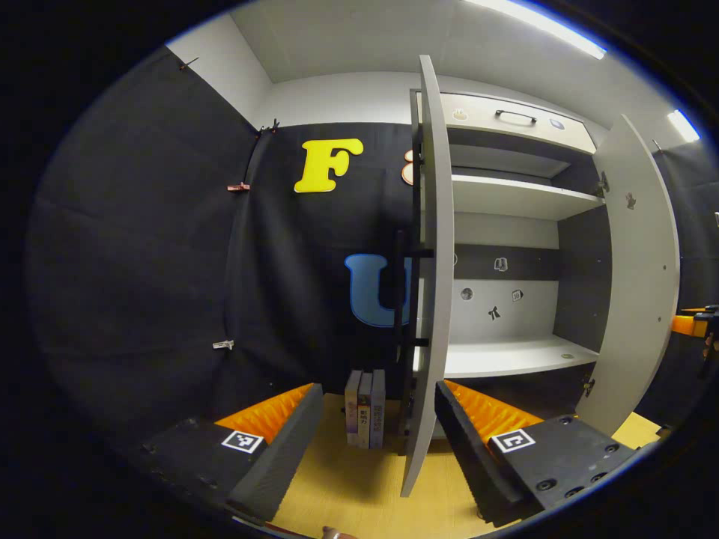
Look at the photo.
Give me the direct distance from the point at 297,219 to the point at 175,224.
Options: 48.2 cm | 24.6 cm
48.2 cm
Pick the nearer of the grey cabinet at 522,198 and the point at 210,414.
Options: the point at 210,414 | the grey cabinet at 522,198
the grey cabinet at 522,198
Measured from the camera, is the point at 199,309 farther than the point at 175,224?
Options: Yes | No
Yes
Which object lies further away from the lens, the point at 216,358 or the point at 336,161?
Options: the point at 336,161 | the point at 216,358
the point at 336,161
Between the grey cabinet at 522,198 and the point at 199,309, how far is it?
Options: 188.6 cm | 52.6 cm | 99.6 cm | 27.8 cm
99.6 cm
